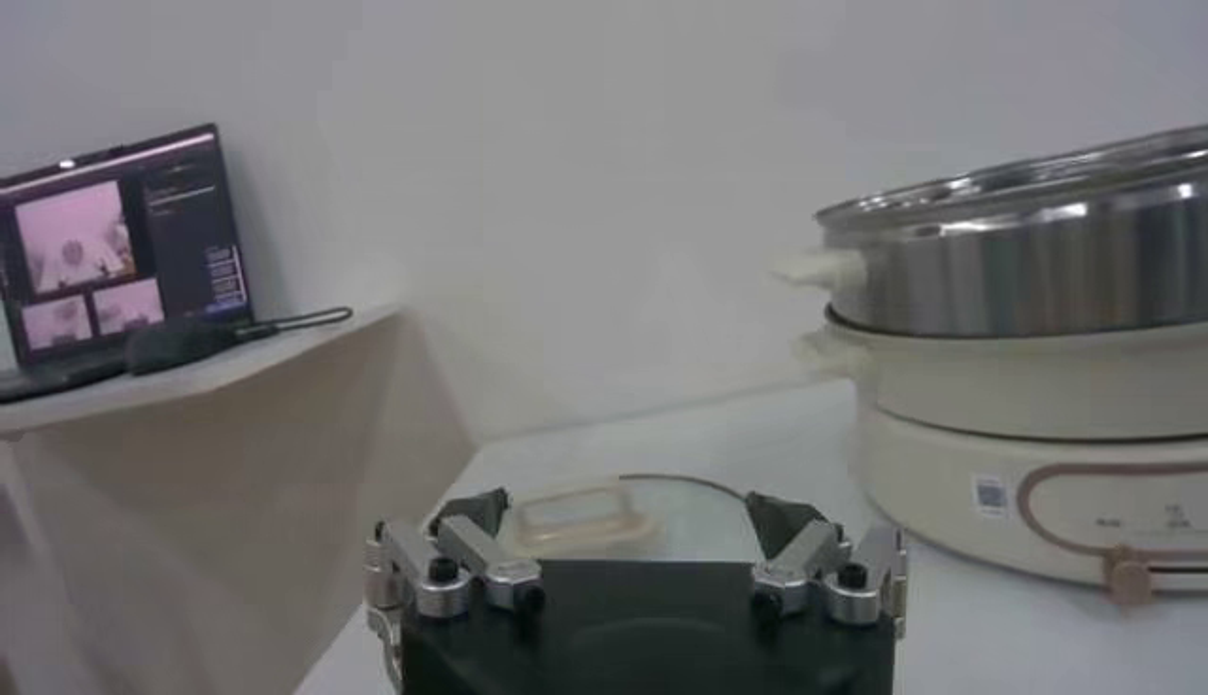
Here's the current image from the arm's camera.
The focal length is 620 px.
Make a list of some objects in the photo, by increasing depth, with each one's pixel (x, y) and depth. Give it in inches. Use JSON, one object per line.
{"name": "stainless steel steamer pot", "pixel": [1112, 237], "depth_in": 11.2}
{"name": "white electric cooker", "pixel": [1023, 344], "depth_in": 12.1}
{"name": "black laptop", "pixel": [100, 248], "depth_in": 31.6}

